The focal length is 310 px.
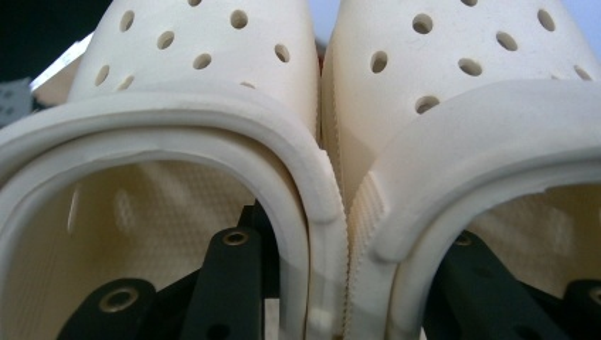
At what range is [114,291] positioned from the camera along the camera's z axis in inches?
2.28

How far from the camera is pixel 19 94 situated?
0.35 metres

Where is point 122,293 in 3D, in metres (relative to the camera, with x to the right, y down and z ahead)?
(-0.034, 0.024, 0.058)

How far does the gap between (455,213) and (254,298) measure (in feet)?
0.14

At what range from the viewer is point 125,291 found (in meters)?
0.06

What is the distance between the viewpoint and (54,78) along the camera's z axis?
17.33 inches

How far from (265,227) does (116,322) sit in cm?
3.7

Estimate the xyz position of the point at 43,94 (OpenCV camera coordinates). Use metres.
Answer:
(-0.361, -0.106, 0.429)

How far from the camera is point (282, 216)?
68 millimetres

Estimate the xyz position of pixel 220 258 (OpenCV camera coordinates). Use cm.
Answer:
(-1.7, 1.9, 6.5)

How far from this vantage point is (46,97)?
1.402 feet

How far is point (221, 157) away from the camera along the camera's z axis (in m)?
0.06

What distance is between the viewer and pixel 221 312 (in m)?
0.05

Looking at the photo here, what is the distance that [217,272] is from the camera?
0.201 ft
